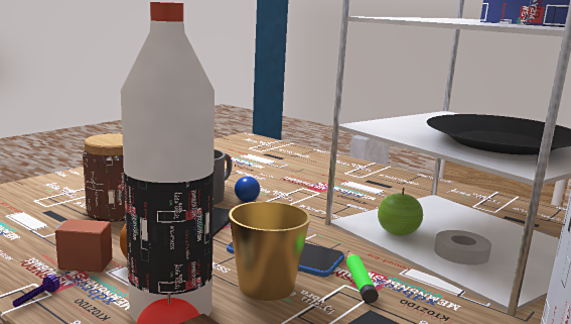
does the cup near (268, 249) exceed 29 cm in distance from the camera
Yes.
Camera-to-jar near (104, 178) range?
78.9 cm.
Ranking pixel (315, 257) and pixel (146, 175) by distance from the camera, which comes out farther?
Pixel (315, 257).
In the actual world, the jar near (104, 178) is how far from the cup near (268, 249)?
31.7 cm.
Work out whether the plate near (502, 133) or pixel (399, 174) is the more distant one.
Pixel (399, 174).
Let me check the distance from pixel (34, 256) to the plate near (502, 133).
63.5 cm.
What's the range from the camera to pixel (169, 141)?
50.1 cm.
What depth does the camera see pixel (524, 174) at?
61.1 cm.
